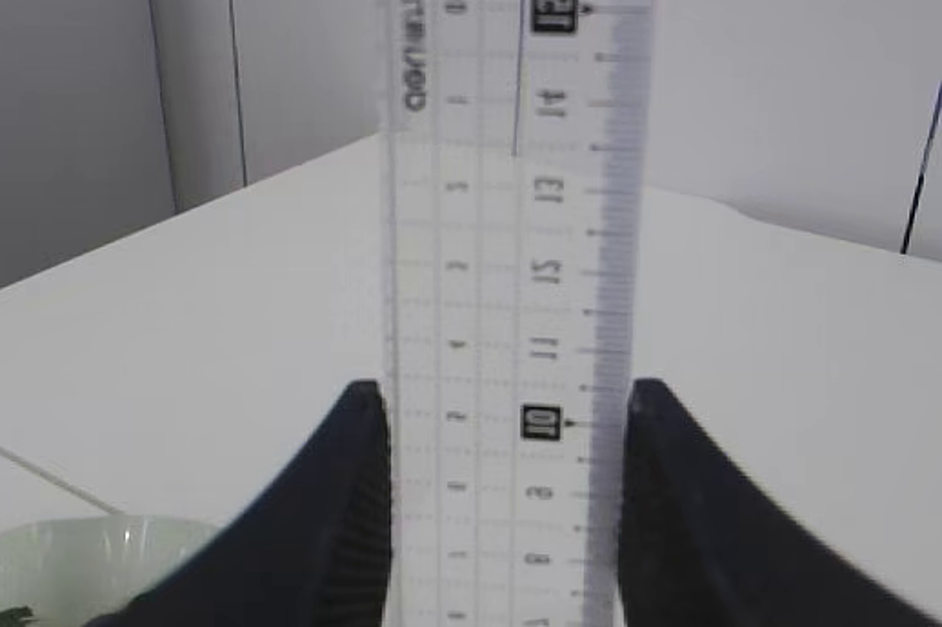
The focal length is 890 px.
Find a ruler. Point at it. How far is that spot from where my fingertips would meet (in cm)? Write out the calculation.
Where the fingertips would meet: at (500, 406), depth: about 12.1 cm
Ruler: at (515, 273), depth: about 11.0 cm
Forward = object depth - fingertip depth = 11.0 - 12.1 = -1.1 cm
Right of the fingertips: about 0.2 cm
Down from the fingertips: about -1.9 cm
Distance = sqrt(forward^2 + right^2 + down^2) = sqrt((-1.1)^2 + 0.2^2 + (-1.9)^2) = 2.2 cm
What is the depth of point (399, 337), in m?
0.114
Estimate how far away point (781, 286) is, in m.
0.694
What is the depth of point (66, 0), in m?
1.022
